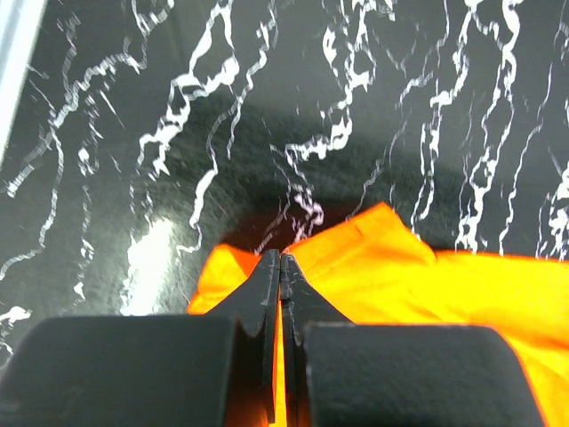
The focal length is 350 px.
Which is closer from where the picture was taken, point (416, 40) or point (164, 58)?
point (164, 58)

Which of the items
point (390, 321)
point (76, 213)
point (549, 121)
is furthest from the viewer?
point (549, 121)

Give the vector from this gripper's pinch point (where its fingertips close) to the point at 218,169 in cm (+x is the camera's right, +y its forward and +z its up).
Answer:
(-5.3, 13.3, 5.8)

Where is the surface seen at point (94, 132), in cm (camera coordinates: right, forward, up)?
(-14.7, 26.4, 6.4)

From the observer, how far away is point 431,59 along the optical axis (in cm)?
31.2

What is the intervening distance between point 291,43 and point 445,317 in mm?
273

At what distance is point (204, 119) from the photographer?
0.28m

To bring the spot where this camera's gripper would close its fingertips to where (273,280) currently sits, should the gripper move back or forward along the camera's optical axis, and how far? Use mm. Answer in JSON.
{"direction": "back", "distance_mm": 42}

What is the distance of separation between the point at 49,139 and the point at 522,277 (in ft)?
1.39

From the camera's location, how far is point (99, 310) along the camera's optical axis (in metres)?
0.27

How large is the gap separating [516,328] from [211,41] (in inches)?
14.81

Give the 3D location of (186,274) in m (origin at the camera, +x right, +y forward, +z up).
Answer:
(-0.081, 0.282, -0.047)

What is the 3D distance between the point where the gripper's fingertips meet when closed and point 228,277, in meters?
0.13

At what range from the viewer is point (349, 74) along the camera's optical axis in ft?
0.98

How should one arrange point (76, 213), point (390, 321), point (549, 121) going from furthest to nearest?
1. point (549, 121)
2. point (390, 321)
3. point (76, 213)

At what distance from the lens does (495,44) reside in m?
0.32

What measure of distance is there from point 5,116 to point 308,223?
0.799 ft

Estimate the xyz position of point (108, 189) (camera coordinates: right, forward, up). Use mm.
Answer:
(-138, 268, 22)

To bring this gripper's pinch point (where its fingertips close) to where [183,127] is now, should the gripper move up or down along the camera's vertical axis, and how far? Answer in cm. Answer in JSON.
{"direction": "up", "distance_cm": 9.0}

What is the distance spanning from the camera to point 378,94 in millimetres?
305

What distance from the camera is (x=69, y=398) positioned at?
0.096 feet

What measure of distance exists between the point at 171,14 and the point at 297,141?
14.0 cm

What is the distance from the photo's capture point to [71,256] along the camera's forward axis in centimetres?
26.5

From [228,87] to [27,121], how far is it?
15.2 centimetres

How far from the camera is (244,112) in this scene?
28.4 centimetres

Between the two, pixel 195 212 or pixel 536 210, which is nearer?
pixel 195 212
